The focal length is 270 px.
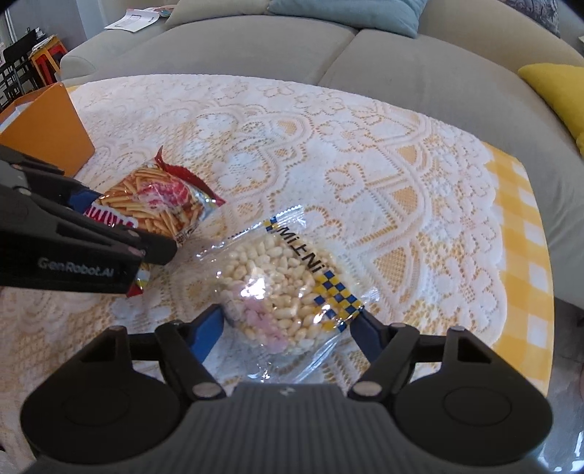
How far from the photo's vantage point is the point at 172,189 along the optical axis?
16.3 cm

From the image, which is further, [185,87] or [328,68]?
[328,68]

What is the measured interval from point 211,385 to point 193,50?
2.154 feet

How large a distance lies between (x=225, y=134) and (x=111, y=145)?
160 mm

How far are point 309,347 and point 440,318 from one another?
10.4cm

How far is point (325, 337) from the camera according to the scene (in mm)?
122

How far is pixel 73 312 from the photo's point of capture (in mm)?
166

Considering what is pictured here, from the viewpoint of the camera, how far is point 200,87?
1.128 feet

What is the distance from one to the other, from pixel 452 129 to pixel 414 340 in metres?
0.32

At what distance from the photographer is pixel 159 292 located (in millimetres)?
177

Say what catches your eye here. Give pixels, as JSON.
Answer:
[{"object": "yellow checked cloth", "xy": [526, 255]}, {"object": "orange box", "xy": [44, 128]}]

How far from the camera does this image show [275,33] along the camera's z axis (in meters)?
0.49

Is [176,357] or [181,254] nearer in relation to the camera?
[176,357]

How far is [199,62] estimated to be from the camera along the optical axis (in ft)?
1.41

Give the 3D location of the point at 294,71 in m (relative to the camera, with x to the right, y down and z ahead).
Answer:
(0.011, -0.299, 0.400)

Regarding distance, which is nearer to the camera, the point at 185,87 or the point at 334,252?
the point at 334,252

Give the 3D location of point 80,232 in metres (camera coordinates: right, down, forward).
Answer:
(-0.074, -0.005, 0.077)

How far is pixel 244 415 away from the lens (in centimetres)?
4.8
